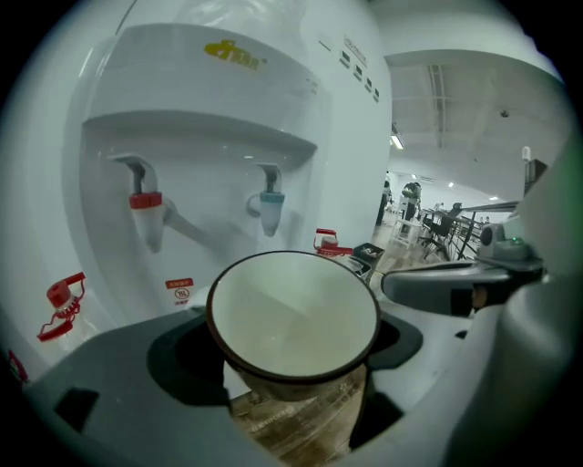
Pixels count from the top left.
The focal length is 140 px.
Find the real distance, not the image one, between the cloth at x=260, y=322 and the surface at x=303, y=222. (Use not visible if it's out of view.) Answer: not visible
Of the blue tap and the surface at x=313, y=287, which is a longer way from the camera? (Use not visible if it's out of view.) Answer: The blue tap.
